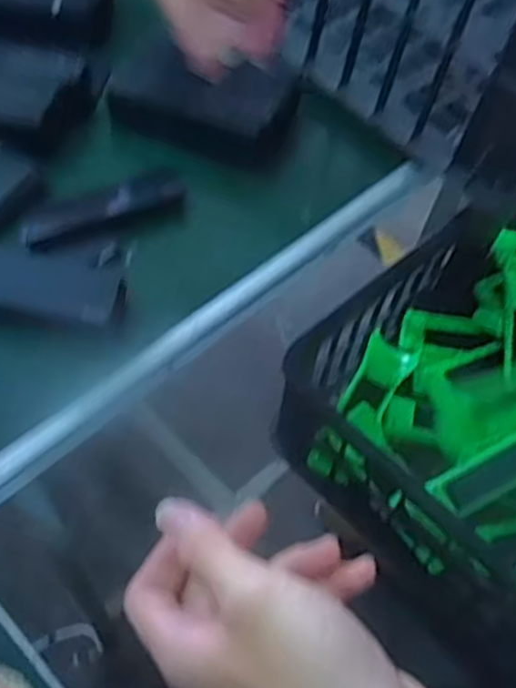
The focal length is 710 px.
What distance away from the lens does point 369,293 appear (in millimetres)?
677

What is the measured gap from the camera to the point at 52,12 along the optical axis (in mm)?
448

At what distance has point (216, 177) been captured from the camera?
17.03 inches

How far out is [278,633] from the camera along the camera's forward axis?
0.23 m

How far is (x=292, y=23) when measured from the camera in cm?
49.8

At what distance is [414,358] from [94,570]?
0.54m

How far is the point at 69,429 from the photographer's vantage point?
13.38 inches

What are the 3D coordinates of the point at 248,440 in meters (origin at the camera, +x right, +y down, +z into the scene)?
(-0.017, 0.166, 1.206)

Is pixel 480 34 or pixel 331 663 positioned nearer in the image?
pixel 331 663

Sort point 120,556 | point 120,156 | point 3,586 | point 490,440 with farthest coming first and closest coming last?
point 120,556 > point 3,586 > point 490,440 > point 120,156

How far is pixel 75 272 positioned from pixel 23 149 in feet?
0.30

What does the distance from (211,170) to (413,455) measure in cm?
37.4

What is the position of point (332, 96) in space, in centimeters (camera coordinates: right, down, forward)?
(4.2, -14.4, 45.8)

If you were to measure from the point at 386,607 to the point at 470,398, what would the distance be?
450mm

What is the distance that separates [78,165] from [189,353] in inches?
5.41

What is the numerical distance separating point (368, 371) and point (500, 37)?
0.33 meters

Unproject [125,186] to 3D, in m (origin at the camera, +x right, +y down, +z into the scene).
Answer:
(-0.077, -0.089, 0.417)

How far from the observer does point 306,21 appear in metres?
0.50

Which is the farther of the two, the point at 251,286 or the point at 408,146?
the point at 408,146

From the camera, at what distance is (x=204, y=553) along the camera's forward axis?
0.25 m

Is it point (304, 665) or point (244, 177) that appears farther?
point (244, 177)

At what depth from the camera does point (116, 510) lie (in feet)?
3.44

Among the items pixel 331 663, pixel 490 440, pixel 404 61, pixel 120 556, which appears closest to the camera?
pixel 331 663
